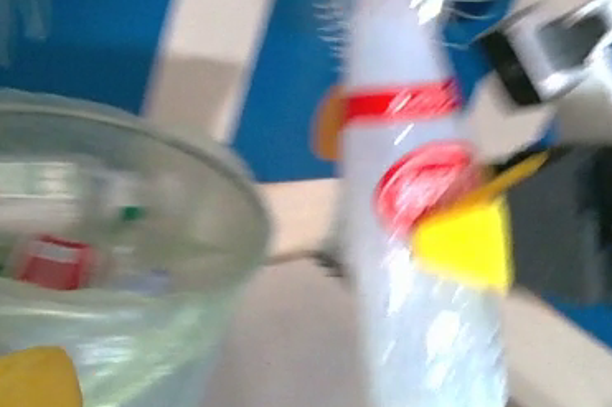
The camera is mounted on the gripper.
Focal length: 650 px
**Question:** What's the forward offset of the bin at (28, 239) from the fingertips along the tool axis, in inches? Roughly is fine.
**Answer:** Something like 12 inches.

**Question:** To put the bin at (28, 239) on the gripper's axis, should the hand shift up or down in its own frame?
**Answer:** Go down.

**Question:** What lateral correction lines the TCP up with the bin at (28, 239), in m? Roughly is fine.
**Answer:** Estimate: 0.23 meters to the left.

